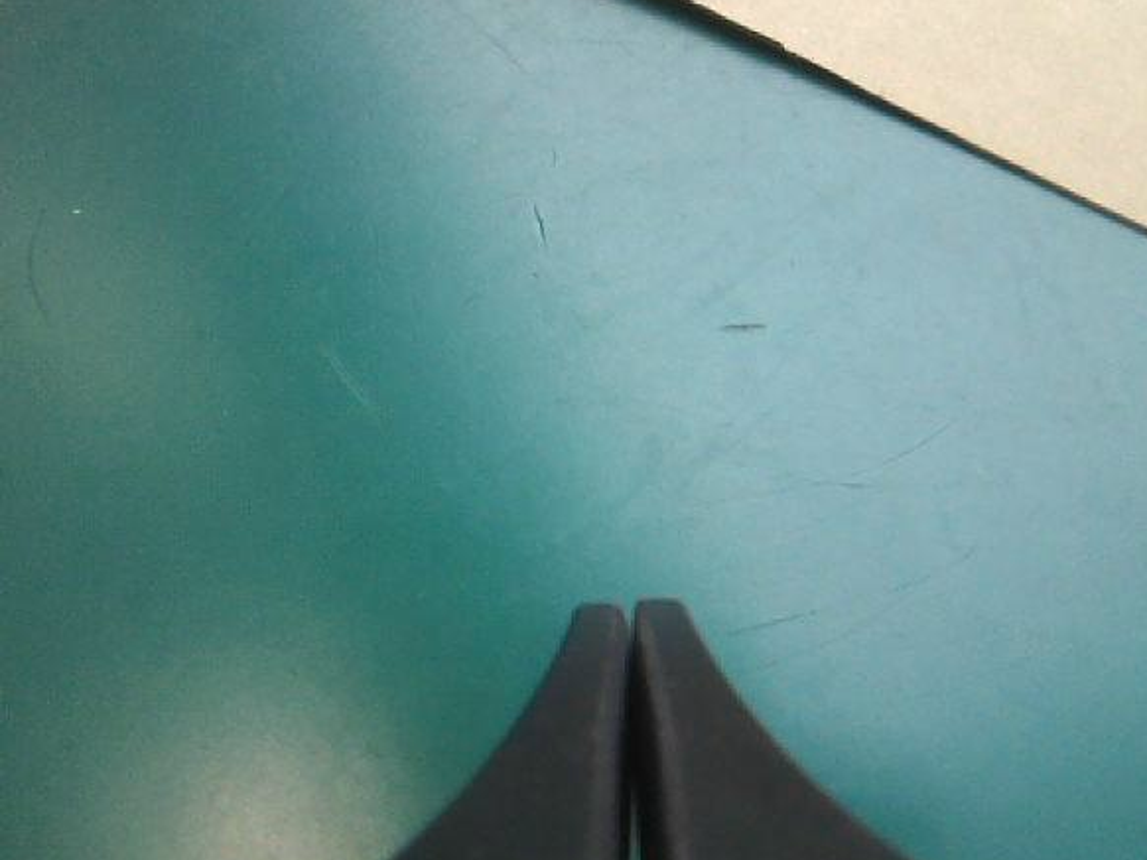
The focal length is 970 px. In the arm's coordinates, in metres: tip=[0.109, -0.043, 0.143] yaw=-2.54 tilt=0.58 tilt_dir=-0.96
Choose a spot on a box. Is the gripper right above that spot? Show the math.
Box: pixel (1025, 73)
Where the gripper would land: (634, 658)
Offset right in the picture ≈ 0.094 m
Offset up in the picture ≈ 0.127 m
Picture right, in the arm's axes = (cos(yaw), sin(yaw)) = (cos(-2.54), sin(-2.54)) = (-0.824, -0.566)
Picture up, in the arm's axes = (-sin(yaw), cos(yaw)) = (0.566, -0.824)
Move = offset right * picture right + offset up * picture up = 0.094 * (-0.824, -0.566) + 0.127 * (0.566, -0.824) = (-0.006, -0.158) m
Goal = tip + move = (0.109, -0.043) + (-0.006, -0.158) = (0.103, -0.201) m
Distance to move = sqrt((-0.006)^2 + (-0.158)^2) = 0.158 m
Lined up (within 0.02 m)? 0.158 >= 0.02, so no
